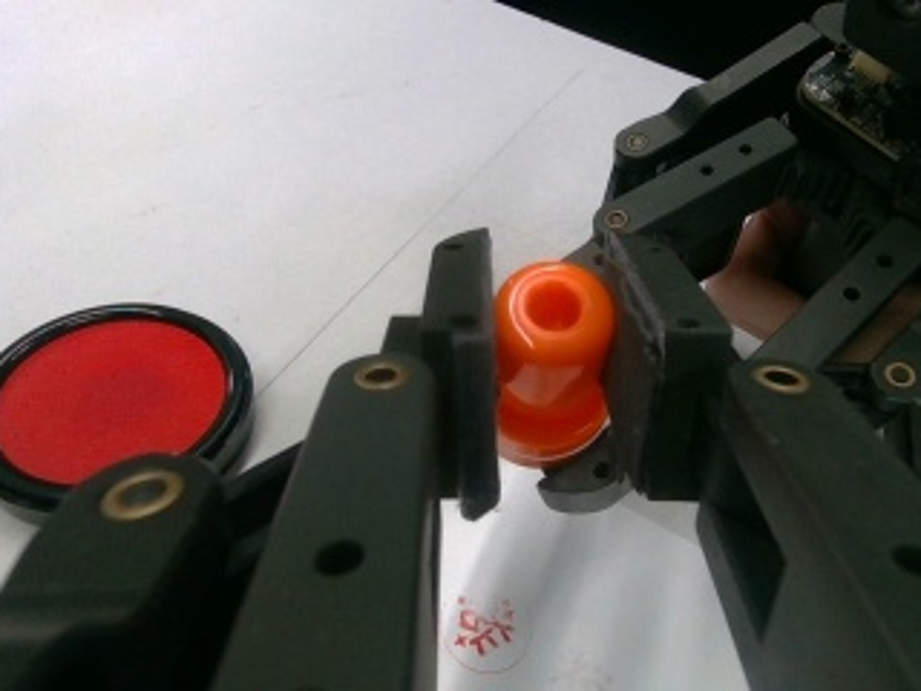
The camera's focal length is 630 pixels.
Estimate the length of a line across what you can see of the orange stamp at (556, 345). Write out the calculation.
Actual span ≈ 3.6 cm
Opposite edges: (556, 260), (556, 462)
Span in the image = 462 - 260 = 202 px
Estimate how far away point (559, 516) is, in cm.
18.5
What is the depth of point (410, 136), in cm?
30.8
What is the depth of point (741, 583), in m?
0.075
